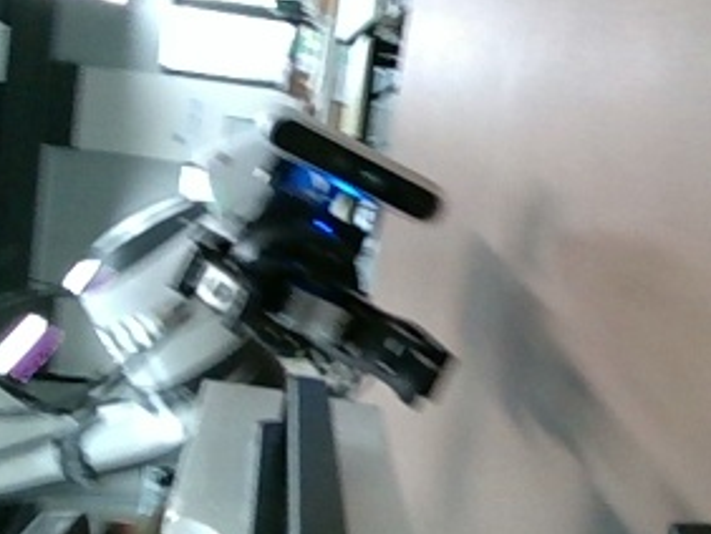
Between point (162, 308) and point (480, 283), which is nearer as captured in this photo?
point (162, 308)

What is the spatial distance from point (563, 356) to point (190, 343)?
196 millimetres

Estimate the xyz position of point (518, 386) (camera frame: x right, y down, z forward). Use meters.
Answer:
(0.101, 0.073, 0.604)

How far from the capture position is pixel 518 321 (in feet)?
2.030

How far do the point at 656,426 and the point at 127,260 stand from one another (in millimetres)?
295

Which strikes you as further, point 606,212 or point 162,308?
point 162,308

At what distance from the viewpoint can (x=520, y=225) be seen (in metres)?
0.645

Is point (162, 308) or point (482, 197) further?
point (482, 197)

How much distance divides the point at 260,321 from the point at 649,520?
190mm

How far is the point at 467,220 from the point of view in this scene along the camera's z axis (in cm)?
82.7

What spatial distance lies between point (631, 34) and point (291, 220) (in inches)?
7.48

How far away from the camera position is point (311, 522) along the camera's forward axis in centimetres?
21.2

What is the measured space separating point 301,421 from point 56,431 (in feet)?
1.288

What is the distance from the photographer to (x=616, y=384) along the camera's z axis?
439mm

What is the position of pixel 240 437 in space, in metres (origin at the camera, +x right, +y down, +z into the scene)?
(-0.039, 0.059, 0.354)

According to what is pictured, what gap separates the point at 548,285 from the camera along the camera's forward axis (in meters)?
0.561

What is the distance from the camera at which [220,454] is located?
335mm

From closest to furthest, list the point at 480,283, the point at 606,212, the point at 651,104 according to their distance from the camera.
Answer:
the point at 651,104 → the point at 606,212 → the point at 480,283

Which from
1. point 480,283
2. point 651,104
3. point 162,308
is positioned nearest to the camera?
point 651,104

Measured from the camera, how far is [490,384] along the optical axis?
682mm

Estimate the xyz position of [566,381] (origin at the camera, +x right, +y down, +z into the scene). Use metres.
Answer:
(0.111, 0.060, 0.511)

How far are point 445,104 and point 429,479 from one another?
380 mm

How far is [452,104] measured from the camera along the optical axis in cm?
96.4
